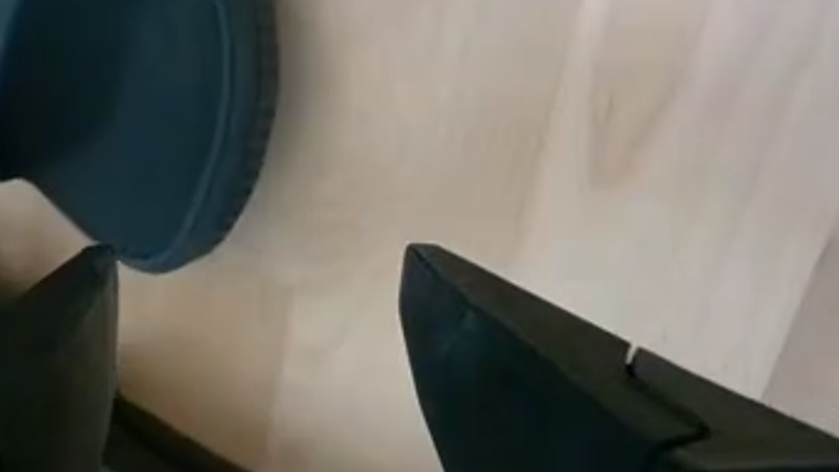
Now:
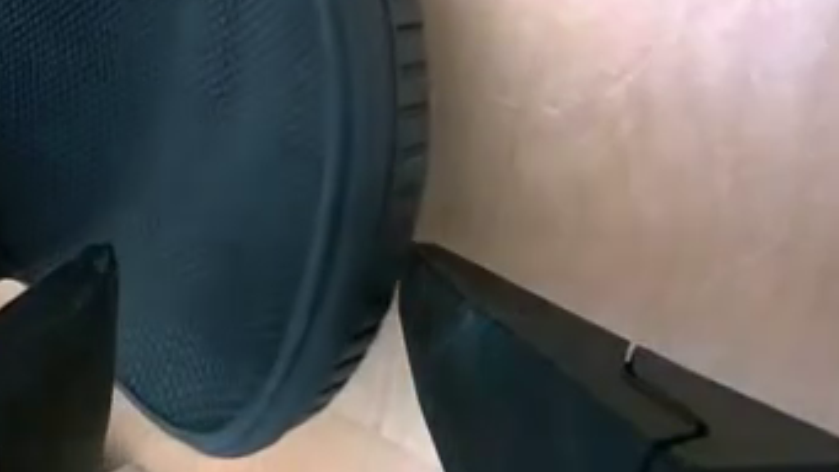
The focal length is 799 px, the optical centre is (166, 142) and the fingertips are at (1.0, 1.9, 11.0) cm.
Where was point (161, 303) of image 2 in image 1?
[124, 187]
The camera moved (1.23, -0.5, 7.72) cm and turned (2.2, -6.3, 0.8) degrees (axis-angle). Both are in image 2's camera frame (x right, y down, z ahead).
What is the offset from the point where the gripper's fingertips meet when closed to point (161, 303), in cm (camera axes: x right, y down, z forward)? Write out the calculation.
Same point in image 1: (124, 187)
Lens distortion: small
Corrected for the turn = (124, 187) rotated by (-2.2, 6.3, -0.8) degrees = (213, 218)
Parallax in y = 218 − 303 = -85 px
Pixels from centre = 218 − 142 = 76 px
Depth = (focal length × move down − pixels from centre × move ahead) ÷ parallax = (799 × (-0.5) − 76 × 7.72) ÷ (-85) = (-399.5 − 586.72) ÷ (-85) = -986.22 ÷ (-85) = 11.6 cm
Right of the camera = (x − centre x) × depth ÷ focal length = (161 − 166) × 11.6 ÷ 799 = -0.1 cm
Down from the camera = (y − centre y) × depth ÷ focal length = (303 − 142) × 11.6 ÷ 799 = 2.3 cm
Offset = (right, down, depth) − fingertips = (-0.1, 2.3, 11.6) − (1.0, 1.9, 11.0) = (-1.1, 0.4, 0.6) cm
Between the fingers? yes
